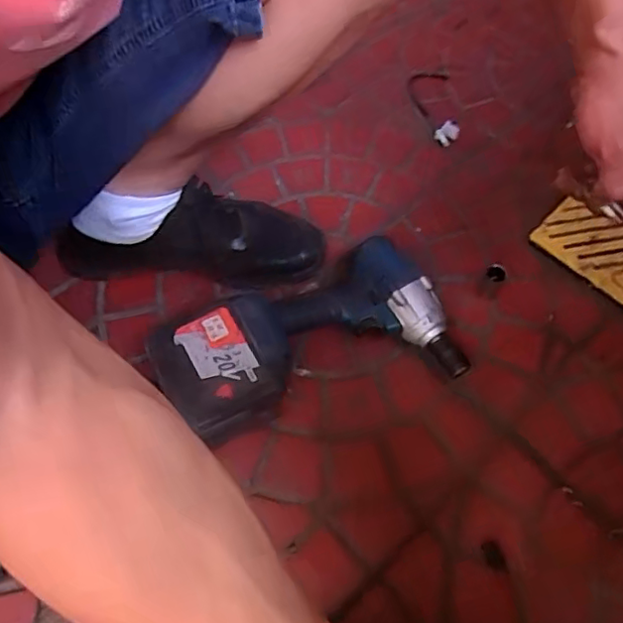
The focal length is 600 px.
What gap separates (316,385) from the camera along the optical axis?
1.986ft

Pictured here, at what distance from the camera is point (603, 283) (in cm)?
65.6

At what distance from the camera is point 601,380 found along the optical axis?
602 millimetres

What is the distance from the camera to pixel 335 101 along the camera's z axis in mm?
814

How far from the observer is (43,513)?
0.847 feet

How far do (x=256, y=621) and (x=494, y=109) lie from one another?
0.73 m

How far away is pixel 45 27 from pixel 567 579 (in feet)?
1.79

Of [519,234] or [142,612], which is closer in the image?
[142,612]

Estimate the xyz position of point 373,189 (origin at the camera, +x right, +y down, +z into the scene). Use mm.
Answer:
(77, -151, 738)

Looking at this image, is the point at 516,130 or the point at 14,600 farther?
the point at 516,130

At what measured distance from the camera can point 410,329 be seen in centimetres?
59.2

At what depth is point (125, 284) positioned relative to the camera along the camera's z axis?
646mm

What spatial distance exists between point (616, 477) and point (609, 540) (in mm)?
58

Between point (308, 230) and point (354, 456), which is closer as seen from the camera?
point (354, 456)

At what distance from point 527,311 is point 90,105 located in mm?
477

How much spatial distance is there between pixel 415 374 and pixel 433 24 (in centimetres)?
57.3

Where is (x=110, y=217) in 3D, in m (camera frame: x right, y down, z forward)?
(-0.188, -0.088, 0.557)

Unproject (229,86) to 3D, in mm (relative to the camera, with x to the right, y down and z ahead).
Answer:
(-57, -157, 416)

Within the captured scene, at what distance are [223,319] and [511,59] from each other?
0.59 metres

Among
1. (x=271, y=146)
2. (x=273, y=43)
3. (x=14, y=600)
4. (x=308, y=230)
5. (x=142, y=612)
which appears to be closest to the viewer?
(x=142, y=612)

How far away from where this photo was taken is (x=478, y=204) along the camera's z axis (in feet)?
2.36

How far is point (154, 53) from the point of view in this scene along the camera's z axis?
0.39 metres

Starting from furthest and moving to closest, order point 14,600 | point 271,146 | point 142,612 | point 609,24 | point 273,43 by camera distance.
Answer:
point 271,146
point 14,600
point 609,24
point 273,43
point 142,612
